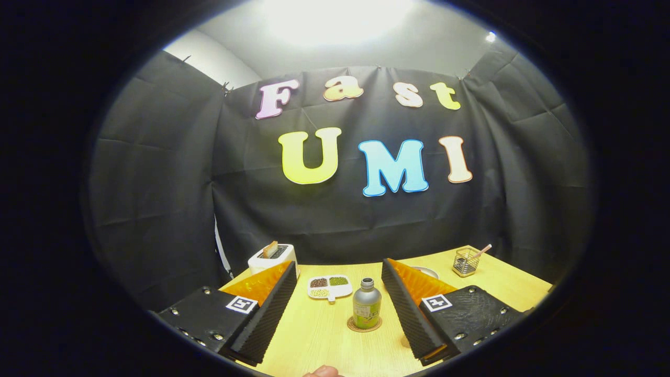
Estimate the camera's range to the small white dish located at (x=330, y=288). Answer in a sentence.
The small white dish located at (x=330, y=288) lies at roughly 0.494 m from the camera.

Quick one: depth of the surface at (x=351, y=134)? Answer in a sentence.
The camera is separated from the surface at (x=351, y=134) by 0.790 m.

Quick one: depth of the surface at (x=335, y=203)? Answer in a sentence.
From the lens, the surface at (x=335, y=203) is about 0.775 m away.

